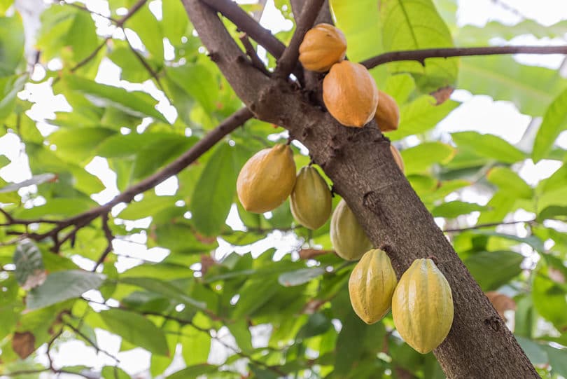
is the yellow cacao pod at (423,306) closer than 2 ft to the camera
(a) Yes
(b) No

(b)

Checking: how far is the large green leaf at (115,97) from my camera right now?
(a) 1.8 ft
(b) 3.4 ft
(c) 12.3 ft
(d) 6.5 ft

(d)

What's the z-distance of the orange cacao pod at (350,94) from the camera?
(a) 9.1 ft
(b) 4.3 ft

(b)

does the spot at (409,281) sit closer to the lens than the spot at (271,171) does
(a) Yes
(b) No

(a)

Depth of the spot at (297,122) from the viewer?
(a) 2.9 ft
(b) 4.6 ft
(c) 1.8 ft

(b)

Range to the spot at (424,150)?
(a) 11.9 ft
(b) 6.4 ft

(b)

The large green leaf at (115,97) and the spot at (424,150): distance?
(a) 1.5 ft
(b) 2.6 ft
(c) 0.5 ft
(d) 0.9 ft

(b)

